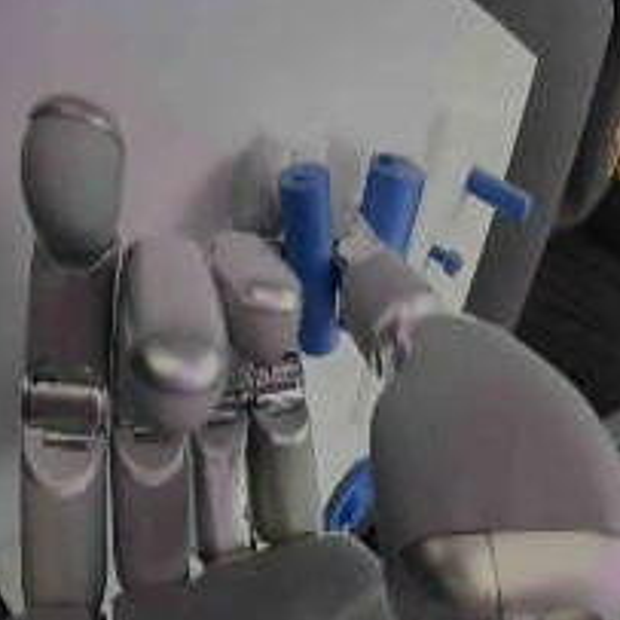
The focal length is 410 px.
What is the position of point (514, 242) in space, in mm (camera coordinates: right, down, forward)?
(250, -66, 462)

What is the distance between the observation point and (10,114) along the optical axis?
7.5 centimetres

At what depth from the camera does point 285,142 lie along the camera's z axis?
0.137 metres

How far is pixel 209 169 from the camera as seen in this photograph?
4.75 inches

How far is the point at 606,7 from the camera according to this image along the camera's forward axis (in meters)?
0.431

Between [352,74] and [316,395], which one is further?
[316,395]

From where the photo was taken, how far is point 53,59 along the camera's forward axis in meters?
0.077

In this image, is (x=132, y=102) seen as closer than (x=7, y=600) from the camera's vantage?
Yes

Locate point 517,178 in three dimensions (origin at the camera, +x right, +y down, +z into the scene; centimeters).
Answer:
(20.3, -10.3, 36.3)

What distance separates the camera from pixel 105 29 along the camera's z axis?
82 millimetres

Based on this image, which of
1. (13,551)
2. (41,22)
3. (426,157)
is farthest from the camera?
(426,157)

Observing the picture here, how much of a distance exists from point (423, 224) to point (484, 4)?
116mm

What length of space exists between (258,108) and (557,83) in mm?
394

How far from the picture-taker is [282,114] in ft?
0.432

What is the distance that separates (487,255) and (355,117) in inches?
11.20

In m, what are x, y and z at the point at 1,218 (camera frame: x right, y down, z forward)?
(-0.075, -0.017, 0.082)

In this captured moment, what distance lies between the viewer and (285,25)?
118mm

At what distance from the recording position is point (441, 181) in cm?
22.9

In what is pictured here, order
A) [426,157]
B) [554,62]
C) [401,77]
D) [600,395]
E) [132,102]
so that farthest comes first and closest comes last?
[600,395] → [554,62] → [426,157] → [401,77] → [132,102]

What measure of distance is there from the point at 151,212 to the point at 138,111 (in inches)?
0.94

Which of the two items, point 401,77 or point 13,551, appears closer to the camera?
point 13,551

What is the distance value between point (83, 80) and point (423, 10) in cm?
14.4

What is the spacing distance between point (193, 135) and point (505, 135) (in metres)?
0.267
